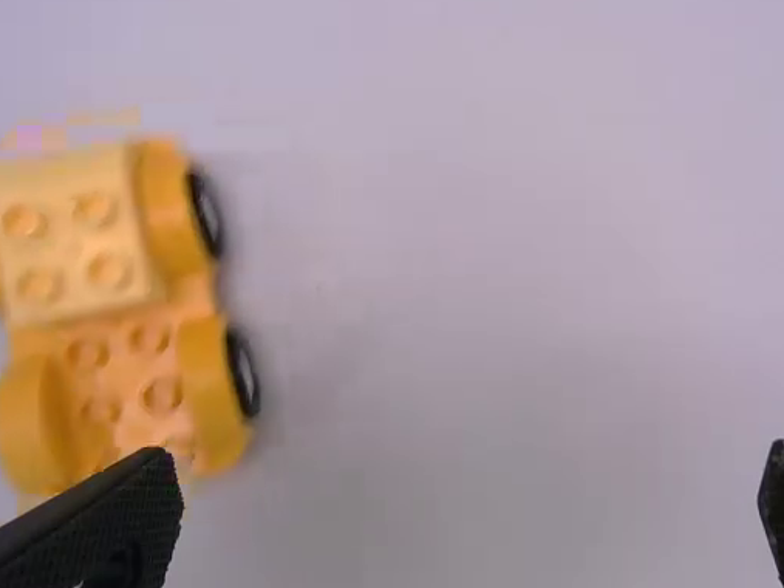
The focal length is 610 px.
The forward offset of the car from the gripper's fingertips along the gripper's axis is 6.2 cm.
To reach the car, the hand has to go left.
The TCP, moving up or down in the tool frame to center on the car, needs to go 1.1 cm up.
